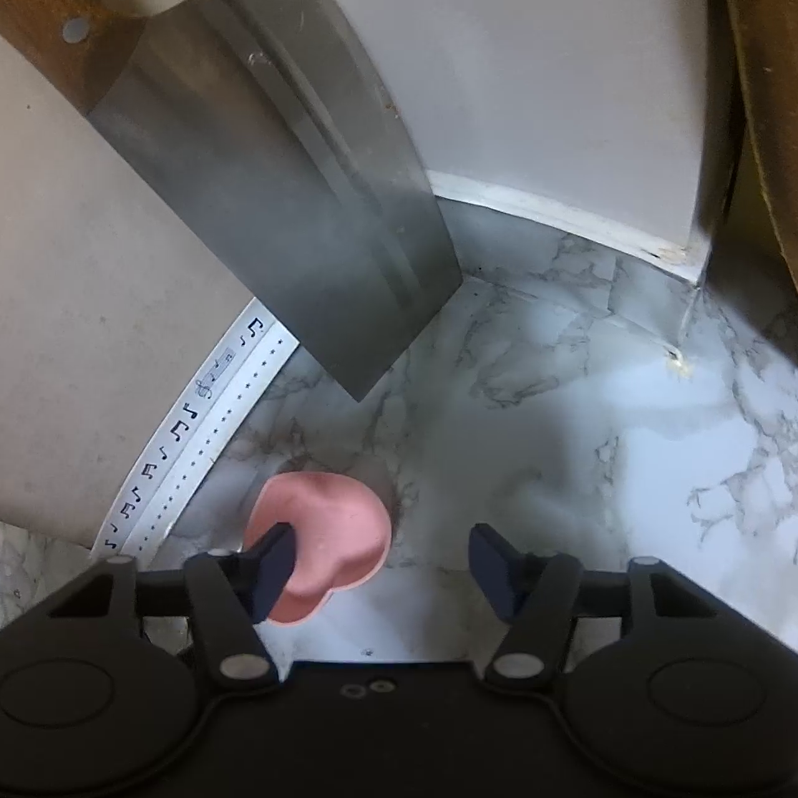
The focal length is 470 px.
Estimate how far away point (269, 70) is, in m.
0.118
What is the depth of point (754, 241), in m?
0.184
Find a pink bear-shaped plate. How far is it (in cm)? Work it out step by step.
Location: (339, 519)
Edges: (295, 472), (337, 590)
Size in the image = √((337 − 295)² + (590 − 472)²) = 125 px
Real size ≈ 5.8 cm
Depth = focal length × real size ÷ size in the image = 470 × 5.8 ÷ 125 = 21.8 cm
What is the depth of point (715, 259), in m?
0.194
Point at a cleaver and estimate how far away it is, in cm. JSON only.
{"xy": [256, 113], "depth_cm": 12.7}
